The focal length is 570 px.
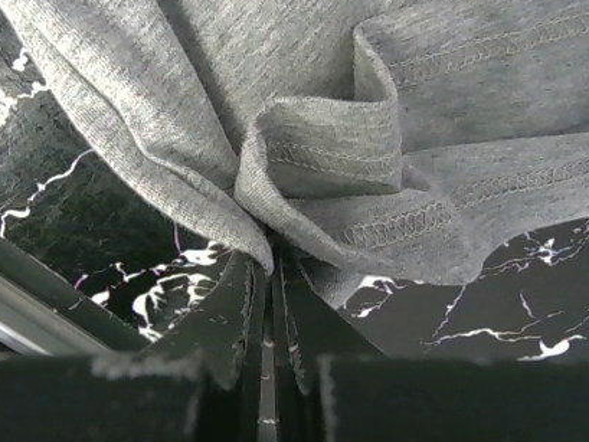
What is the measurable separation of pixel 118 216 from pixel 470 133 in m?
0.12

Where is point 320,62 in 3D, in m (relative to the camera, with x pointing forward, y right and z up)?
(0.158, 0.007, 0.045)

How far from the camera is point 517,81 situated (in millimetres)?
160

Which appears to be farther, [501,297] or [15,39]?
[501,297]

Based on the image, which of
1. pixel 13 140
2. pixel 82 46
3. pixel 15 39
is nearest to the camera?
pixel 82 46

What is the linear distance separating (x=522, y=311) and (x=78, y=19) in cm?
19.4

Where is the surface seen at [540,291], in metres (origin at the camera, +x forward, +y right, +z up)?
(0.223, 0.095, -0.027)

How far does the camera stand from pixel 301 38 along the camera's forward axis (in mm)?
153

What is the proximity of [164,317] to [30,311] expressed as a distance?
0.06m

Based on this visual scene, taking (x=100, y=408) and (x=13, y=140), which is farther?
(x=13, y=140)

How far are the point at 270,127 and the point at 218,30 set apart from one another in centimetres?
3.1

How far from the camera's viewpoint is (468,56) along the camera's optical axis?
0.513ft

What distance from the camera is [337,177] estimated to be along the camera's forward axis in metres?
0.15

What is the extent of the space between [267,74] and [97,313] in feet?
0.45

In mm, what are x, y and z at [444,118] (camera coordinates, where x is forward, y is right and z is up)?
(168, 44, 31)

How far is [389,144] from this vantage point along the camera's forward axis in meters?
0.14

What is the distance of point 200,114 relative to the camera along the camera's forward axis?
153 mm

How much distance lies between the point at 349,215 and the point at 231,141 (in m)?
0.04

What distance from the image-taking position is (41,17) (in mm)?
134

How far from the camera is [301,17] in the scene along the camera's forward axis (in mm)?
149

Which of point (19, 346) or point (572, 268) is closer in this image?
point (572, 268)

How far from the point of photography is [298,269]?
12.0 cm

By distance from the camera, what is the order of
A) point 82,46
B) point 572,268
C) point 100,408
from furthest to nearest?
point 572,268, point 82,46, point 100,408
